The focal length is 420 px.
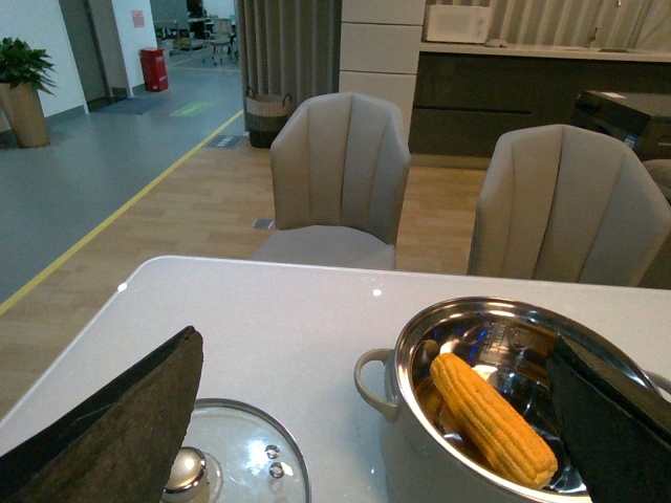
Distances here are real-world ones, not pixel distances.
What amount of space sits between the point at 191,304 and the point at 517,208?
89.7 centimetres

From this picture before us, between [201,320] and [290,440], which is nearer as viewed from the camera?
[290,440]

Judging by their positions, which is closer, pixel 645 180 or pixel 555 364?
pixel 555 364

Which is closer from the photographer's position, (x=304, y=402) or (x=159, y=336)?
(x=304, y=402)

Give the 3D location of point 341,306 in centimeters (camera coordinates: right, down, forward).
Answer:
(1.1, 8.2, 70.8)

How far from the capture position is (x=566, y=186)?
113.9 centimetres

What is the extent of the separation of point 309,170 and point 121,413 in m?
1.509

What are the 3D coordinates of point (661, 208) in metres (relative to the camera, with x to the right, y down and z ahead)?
(0.803, -0.123, 1.020)

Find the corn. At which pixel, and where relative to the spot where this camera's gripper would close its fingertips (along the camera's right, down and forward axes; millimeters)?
(491, 417), offset (135, 126, 281)

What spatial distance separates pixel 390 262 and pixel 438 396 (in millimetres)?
951

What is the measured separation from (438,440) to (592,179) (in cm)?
105.3

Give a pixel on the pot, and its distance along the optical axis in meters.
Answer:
[405,455], 0.373 meters

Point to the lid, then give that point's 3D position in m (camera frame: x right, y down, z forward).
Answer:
(239,462), at (-0.102, 0.220, 0.447)

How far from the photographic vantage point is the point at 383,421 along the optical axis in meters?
0.417

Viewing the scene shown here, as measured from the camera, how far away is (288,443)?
466 millimetres

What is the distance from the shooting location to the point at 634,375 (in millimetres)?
379

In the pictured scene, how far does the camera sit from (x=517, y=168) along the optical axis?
3.672ft

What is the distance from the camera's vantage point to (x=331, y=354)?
0.607 meters

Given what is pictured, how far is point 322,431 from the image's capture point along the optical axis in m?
0.497

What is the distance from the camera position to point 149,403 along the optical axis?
7.5 cm
